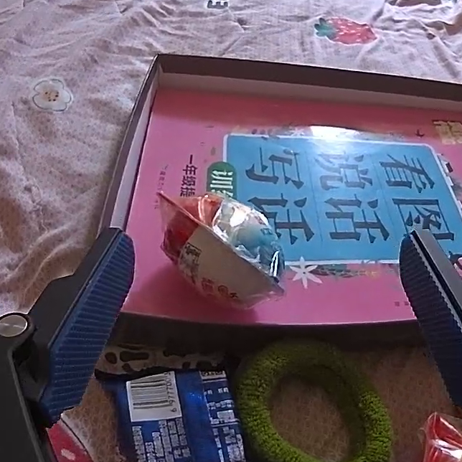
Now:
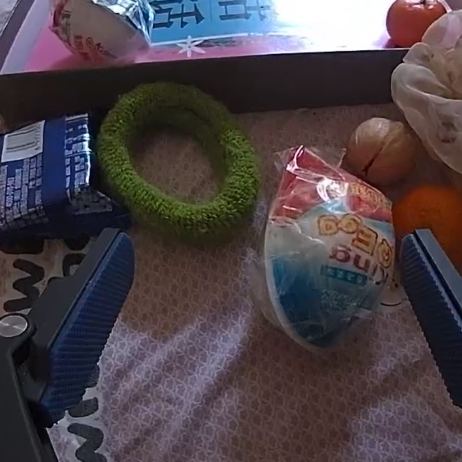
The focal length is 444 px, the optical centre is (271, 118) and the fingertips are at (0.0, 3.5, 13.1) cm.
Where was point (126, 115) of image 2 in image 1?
[269, 379]
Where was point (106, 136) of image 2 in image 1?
[249, 401]
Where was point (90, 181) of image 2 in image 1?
[245, 455]
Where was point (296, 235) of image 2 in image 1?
out of view
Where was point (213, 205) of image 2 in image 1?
out of view
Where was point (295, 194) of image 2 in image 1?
out of view
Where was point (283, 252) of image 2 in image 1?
out of view
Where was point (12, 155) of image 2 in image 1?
[143, 413]
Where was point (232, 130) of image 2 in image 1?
[369, 392]
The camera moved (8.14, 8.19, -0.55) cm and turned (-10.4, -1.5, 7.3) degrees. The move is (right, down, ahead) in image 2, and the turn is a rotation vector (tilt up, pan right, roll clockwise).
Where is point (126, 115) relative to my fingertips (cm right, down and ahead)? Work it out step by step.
In image 1: (269, 379)
Lens distortion: large, but it mostly cancels out here
Corrected for the turn = (269, 379) rotated by (10.4, 1.5, -7.3) degrees = (306, 278)
Disparity in x = 306 - 126 = 180 px
Pixels from centre = 306 - 271 = 35 px
Depth = (focal length · move right - pixels from centre · move ahead) / disparity = (444 · 8.14 - 35 · (-0.55)) / 180 = (3614.16 - (-19.25)) / 180 = 3633.41 / 180 = 20.2 cm
Right of the camera ≈ -6.9 cm
Down from the camera ≈ -0.1 cm
From the fingertips = (right, down, depth) - fingertips = (-6.9, -0.1, 20.2) - (0.0, 3.5, 13.1) = (-6.9, -3.6, 7.1) cm
Between the fingers? no
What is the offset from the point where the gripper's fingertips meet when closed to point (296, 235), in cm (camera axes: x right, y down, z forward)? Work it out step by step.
In image 1: out of view, so can't triangulate
Depth by eye ≈ 14.4 cm
Right of the camera = (x - centre x) · depth / focal length = (296 - 271) · 14.4 / 444 = 0.8 cm
Down from the camera = (y - centre y) · depth / focal length = (235 - 118) · 14.4 / 444 = 3.8 cm
From the fingertips = (right, down, depth) - fingertips = (0.8, 3.8, 14.4) - (0.0, 3.5, 13.1) = (0.8, 0.3, 1.3) cm
Between the fingers? maybe
